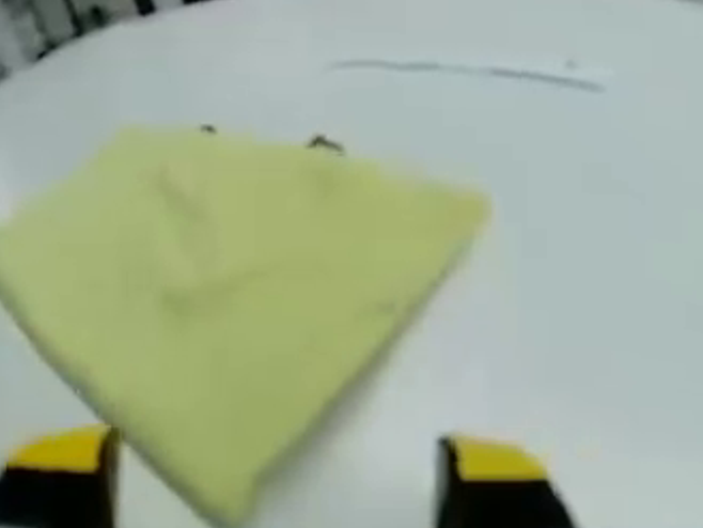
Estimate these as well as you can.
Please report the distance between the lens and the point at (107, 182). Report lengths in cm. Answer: 32.7
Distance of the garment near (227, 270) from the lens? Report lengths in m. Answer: 0.229
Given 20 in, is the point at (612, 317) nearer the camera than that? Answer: Yes
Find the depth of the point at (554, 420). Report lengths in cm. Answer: 15.1
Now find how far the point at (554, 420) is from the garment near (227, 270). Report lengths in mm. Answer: 172
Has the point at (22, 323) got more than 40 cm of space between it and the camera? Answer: No
